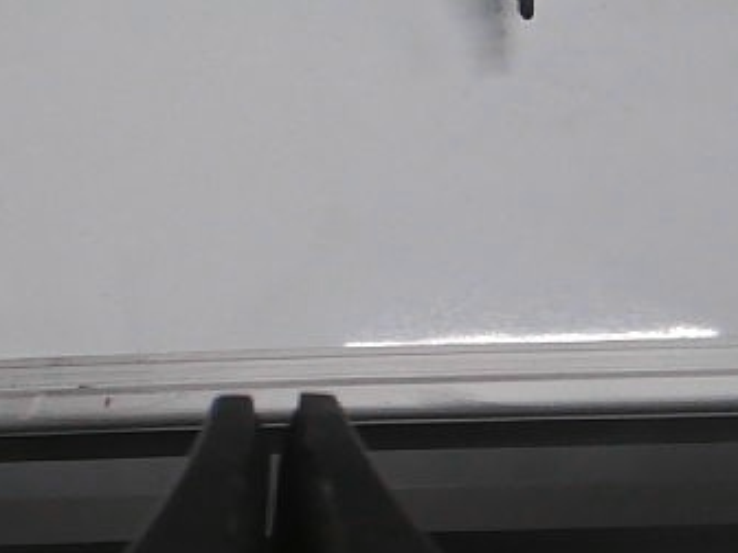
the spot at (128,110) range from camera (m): 0.318
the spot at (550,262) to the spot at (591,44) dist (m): 0.069
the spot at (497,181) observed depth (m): 0.326
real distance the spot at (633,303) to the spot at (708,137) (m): 0.056
